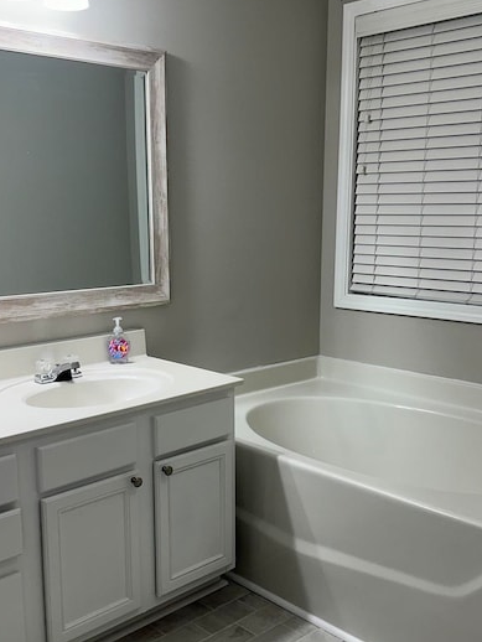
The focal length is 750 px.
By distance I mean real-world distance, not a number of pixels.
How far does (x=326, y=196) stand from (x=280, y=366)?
30.5 inches

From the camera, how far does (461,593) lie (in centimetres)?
198

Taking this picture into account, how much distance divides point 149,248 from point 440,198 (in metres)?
1.16

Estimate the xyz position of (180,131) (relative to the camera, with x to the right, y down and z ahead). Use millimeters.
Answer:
(-222, -688, 2761)

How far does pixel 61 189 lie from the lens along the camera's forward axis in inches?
96.9

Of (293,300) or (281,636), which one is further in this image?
(293,300)

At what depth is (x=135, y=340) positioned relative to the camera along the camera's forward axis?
8.78 ft

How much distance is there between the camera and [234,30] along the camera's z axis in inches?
114

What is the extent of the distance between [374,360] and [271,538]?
105 centimetres

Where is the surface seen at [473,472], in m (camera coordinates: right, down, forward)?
(0.88, 0.57, 2.82)

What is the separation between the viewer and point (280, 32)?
120 inches

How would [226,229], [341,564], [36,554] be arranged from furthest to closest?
[226,229]
[341,564]
[36,554]

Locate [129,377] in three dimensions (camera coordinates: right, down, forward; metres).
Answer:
(-0.37, 0.19, 2.44)

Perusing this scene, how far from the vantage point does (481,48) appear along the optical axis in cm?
278

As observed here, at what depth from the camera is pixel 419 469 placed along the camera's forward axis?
9.78ft

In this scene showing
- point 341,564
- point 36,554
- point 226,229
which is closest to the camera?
point 36,554

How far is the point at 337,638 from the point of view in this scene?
2.28 metres

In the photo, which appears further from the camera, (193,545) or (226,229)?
(226,229)

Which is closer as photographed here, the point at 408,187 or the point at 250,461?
the point at 250,461

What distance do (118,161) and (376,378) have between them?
1421mm

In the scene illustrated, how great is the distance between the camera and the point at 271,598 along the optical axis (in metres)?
2.49

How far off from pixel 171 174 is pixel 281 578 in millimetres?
1471

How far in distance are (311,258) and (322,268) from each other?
0.08 meters
